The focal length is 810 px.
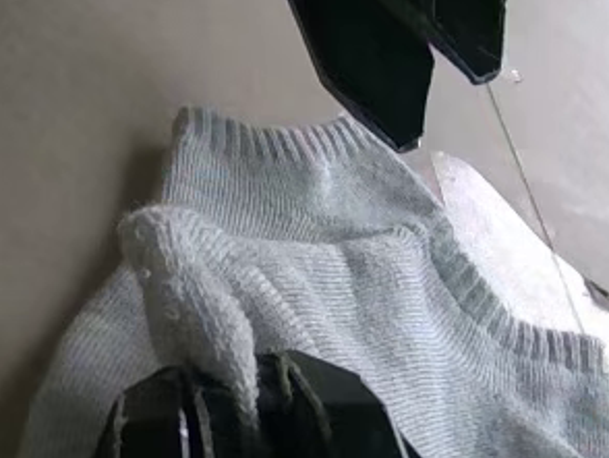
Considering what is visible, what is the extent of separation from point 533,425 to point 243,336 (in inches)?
4.46

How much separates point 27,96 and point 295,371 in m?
0.135

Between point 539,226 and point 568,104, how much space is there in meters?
0.099

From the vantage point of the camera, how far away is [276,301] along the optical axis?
15.5 centimetres

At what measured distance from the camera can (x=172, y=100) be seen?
0.717 feet

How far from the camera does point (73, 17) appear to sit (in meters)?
0.226

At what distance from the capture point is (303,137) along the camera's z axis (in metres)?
0.210

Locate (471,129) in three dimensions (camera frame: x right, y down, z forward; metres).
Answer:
(0.058, -0.034, 0.306)

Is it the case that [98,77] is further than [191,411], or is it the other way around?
[98,77]

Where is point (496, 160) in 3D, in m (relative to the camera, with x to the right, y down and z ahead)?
(0.065, -0.023, 0.300)

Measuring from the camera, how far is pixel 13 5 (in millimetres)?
217

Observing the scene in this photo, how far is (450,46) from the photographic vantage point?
16.8 centimetres

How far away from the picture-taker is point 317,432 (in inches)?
2.92

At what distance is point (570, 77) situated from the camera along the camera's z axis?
0.382 meters

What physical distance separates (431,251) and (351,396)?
130 mm

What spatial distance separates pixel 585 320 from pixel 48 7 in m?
0.182

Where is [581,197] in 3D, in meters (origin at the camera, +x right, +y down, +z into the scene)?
(0.097, -0.010, 0.313)

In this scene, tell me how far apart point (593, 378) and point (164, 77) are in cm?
13.6

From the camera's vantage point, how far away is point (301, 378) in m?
0.083
